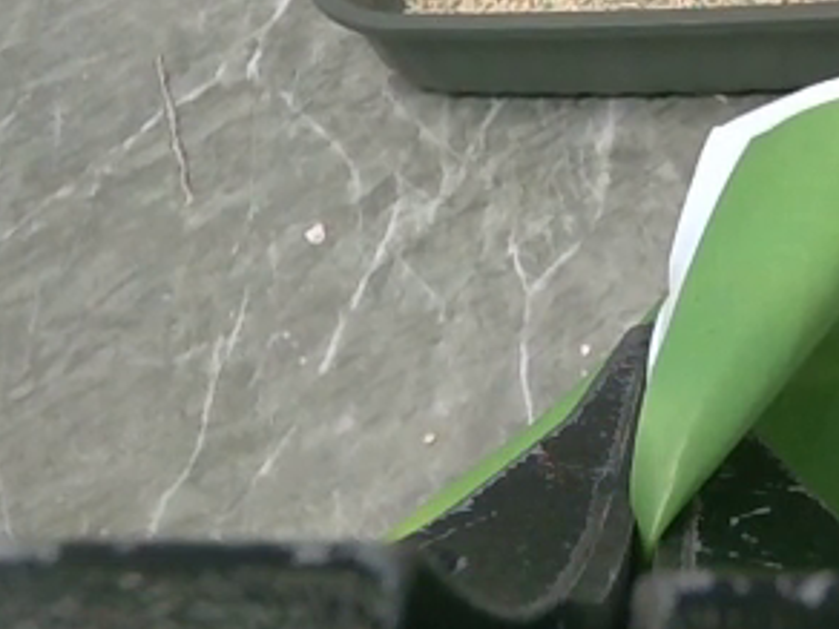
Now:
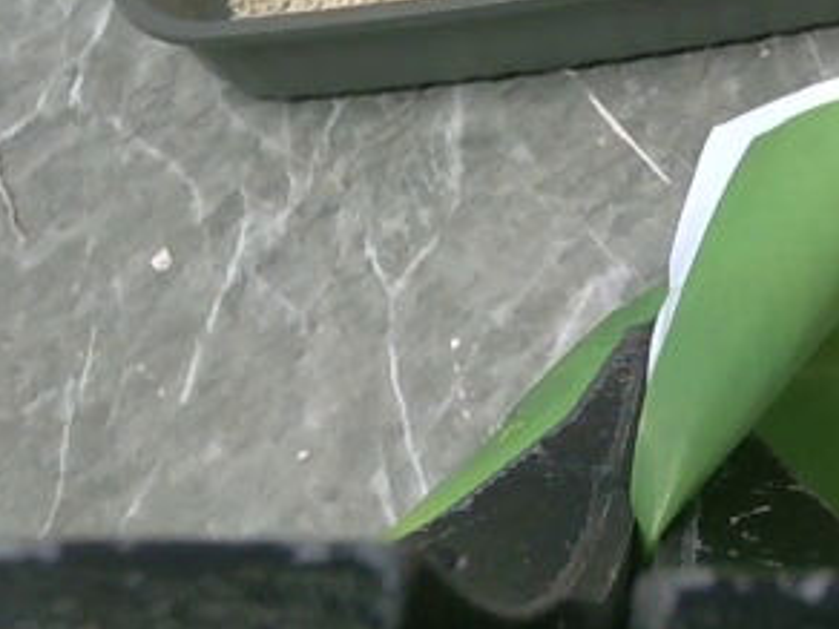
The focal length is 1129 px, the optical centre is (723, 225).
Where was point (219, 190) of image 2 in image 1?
[376, 174]
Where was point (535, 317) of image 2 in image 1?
hidden
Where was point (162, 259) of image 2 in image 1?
[316, 233]
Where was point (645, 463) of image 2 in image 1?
on the gripper
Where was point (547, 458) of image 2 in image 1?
on the gripper
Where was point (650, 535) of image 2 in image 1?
on the gripper
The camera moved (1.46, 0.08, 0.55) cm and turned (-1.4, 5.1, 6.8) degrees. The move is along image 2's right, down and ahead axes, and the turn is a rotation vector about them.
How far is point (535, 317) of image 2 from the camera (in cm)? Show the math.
In image 1: hidden, so can't triangulate
Depth ~ 41.4 cm
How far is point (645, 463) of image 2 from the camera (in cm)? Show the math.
In image 1: it moves with the camera, so can't triangulate
Depth ~ 9.6 cm
